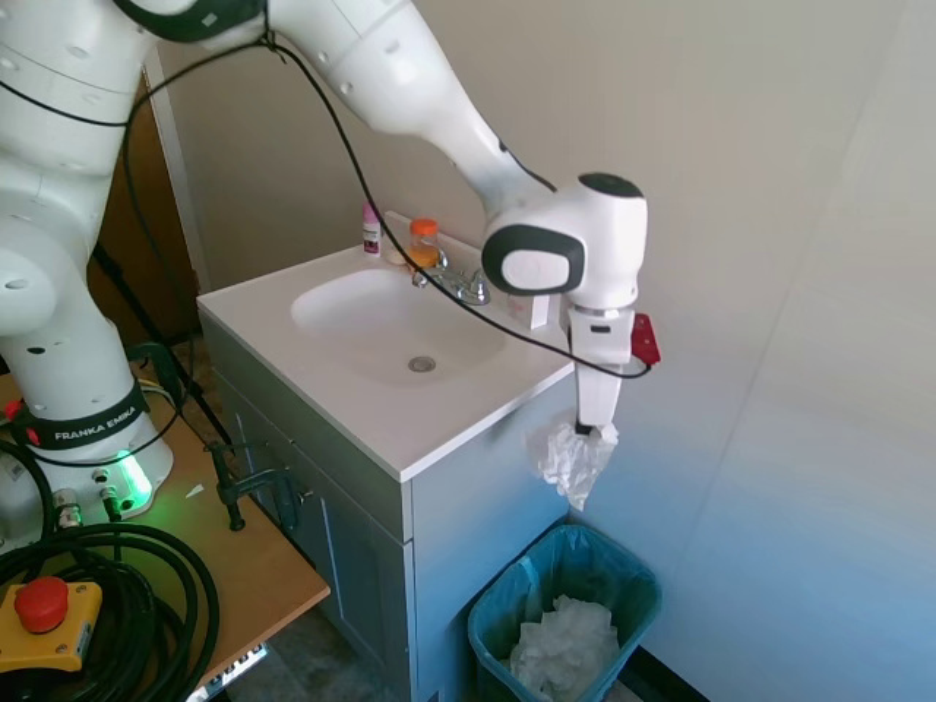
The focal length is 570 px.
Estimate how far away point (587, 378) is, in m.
0.63
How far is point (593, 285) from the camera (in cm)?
62.4
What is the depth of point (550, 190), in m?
0.70
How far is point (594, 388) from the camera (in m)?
0.63
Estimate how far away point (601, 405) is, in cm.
63.7
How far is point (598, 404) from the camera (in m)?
0.64
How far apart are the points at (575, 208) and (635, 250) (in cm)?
7.9
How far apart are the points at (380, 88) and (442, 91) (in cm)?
6.3
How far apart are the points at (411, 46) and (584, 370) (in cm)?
36.0
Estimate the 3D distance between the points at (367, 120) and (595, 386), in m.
0.36
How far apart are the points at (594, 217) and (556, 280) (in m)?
0.07
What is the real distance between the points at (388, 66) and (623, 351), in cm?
36.0
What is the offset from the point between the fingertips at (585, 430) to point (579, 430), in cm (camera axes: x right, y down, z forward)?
-1.0, -0.1, -0.9
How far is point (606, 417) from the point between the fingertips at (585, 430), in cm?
14.8
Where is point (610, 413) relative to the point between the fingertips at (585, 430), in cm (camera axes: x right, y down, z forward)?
-0.2, -4.0, -14.7
